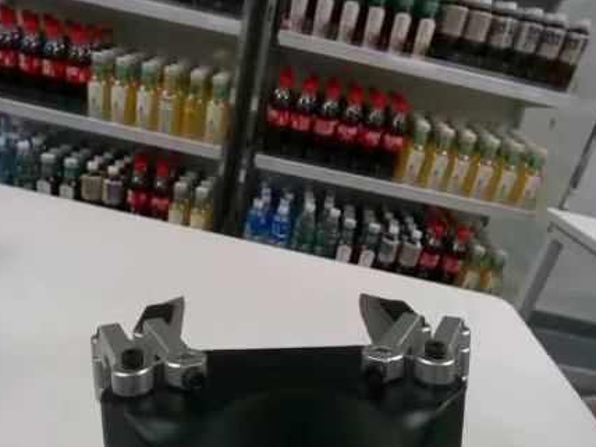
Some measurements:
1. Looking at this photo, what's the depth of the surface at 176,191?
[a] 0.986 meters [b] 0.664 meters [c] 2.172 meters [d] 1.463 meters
d
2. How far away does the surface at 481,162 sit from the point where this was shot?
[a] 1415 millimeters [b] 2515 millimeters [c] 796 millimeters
a
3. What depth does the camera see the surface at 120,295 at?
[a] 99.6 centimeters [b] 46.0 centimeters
b
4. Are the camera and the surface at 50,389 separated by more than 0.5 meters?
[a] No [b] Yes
a
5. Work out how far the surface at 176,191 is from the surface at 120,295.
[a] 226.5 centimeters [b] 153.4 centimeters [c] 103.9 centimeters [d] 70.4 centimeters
c
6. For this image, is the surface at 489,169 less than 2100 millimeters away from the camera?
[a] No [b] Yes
b
